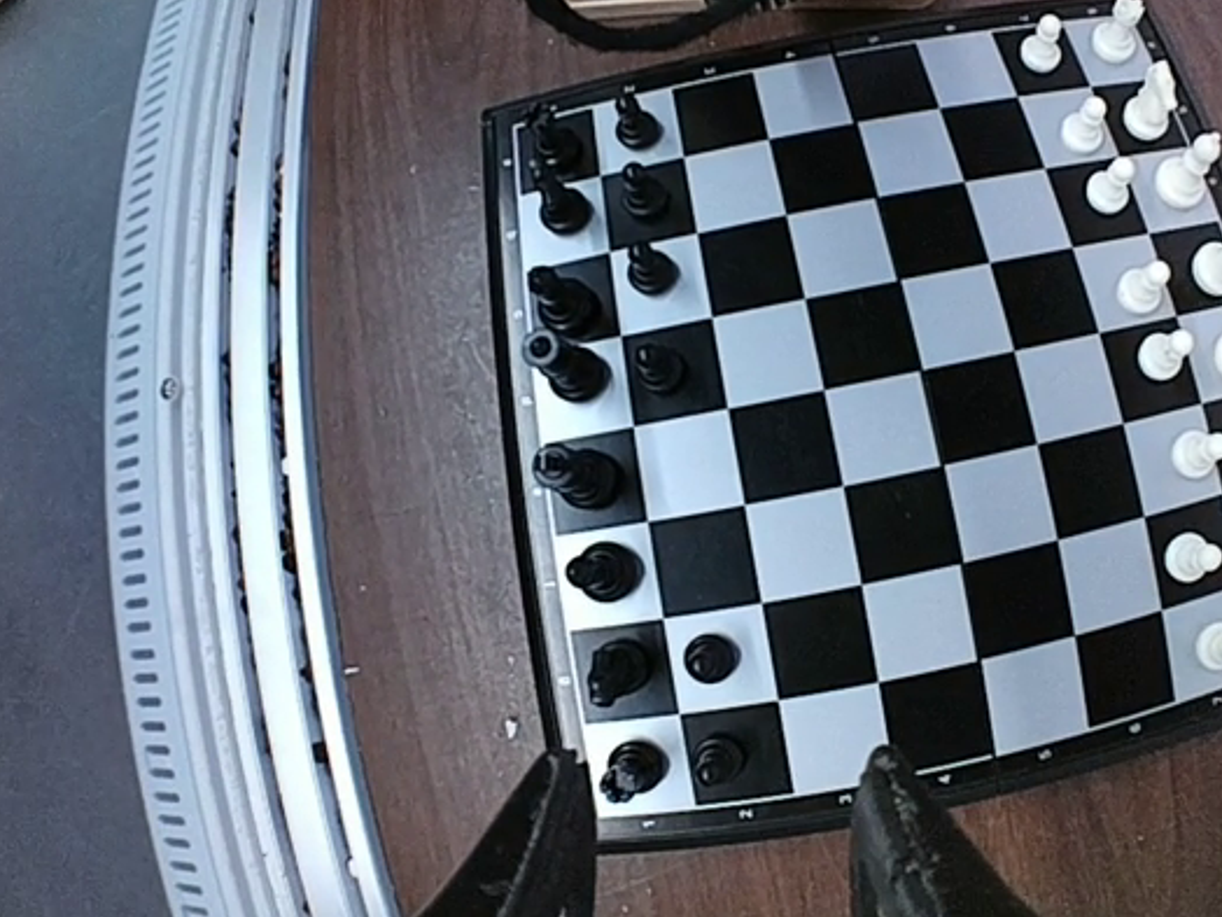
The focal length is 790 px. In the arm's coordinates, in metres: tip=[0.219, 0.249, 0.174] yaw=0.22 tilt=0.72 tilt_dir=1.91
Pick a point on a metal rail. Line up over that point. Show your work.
Metal rail: at (229, 390)
Going straight down, the gripper lands at: (772, 674)
Offset right in the picture ≈ -0.235 m
Offset up in the picture ≈ 0.107 m
Picture right, in the arm's axes = (cos(yaw), sin(yaw)) = (cos(0.22), sin(0.22)) = (0.976, 0.218)
Picture up, in the arm's axes = (-sin(yaw), cos(yaw)) = (-0.218, 0.976)
Move = offset right × picture right + offset up × picture up = -0.235 × (0.976, 0.218) + 0.107 × (-0.218, 0.976) = (-0.253, 0.053) m
New position = tip + move = (0.219, 0.249) + (-0.253, 0.053) = (-0.034, 0.302) m
Length of the move = √((-0.253)² + 0.053²) = 0.258 m
Lined up to begin with (within 0.02 m)? 0.258 ≥ 0.02, so no
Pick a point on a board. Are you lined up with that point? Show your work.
Board: at (906, 390)
Going straight down, the gripper lands at: (772, 674)
Offset right in the picture ≈ 0.046 m
Offset up in the picture ≈ 0.088 m
Picture right, in the arm's axes = (cos(yaw), sin(yaw)) = (cos(0.22), sin(0.22)) = (0.976, 0.218)
Picture up, in the arm's axes = (-sin(yaw), cos(yaw)) = (-0.218, 0.976)
Move = offset right × picture right + offset up × picture up = 0.046 × (0.976, 0.218) + 0.088 × (-0.218, 0.976) = (0.026, 0.096) m
New position = tip + move = (0.219, 0.249) + (0.026, 0.096) = (0.245, 0.345) m
Length of the move = √(0.026² + 0.096²) = 0.099 m
Lined up (within 0.02 m)? 0.099 ≥ 0.02, so no
